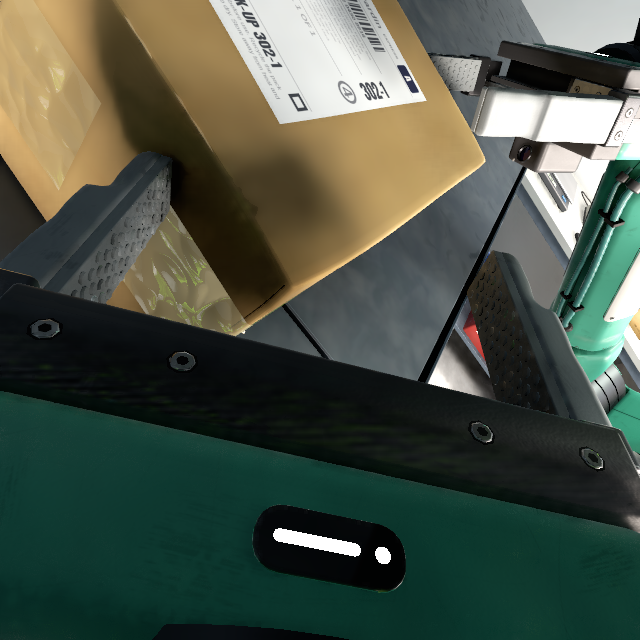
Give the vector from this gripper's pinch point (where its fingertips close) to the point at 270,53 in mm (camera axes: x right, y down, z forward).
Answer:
(-23, -70, 14)

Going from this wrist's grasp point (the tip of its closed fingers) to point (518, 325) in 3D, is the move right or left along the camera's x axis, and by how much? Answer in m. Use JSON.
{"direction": "right", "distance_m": 0.053}

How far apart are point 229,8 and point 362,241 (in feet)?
0.32

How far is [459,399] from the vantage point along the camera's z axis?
8.2 centimetres

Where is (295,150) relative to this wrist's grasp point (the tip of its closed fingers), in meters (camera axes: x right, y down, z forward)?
(-0.013, -0.030, 0.005)

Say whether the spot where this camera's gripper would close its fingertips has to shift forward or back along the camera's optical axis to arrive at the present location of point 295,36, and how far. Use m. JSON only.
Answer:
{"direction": "forward", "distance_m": 0.030}

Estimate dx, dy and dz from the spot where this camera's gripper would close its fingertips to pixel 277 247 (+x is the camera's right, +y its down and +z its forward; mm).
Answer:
(-17, 9, -17)

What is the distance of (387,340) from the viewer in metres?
0.35

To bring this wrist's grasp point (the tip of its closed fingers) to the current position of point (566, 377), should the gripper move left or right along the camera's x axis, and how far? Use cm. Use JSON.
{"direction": "right", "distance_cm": 5.8}

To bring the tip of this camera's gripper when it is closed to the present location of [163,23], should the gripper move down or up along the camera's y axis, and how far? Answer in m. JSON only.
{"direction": "up", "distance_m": 0.061}

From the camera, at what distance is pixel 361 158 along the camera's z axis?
0.20 m

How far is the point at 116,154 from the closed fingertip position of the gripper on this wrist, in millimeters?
81

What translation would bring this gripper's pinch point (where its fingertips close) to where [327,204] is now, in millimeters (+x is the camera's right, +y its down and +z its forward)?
(-1, -11, 7)

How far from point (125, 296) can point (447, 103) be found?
21.6 cm

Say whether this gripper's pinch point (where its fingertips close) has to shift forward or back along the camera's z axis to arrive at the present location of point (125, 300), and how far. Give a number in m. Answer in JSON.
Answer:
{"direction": "forward", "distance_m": 0.046}

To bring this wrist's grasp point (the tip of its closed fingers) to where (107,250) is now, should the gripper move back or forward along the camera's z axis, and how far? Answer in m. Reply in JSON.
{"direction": "back", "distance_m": 0.049}

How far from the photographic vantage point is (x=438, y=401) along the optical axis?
8.1 centimetres

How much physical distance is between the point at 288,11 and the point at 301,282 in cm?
12.6

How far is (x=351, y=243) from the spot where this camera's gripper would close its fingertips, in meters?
0.01

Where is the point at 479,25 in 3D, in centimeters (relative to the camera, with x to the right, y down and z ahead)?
(28.7, -53.0, 83.5)
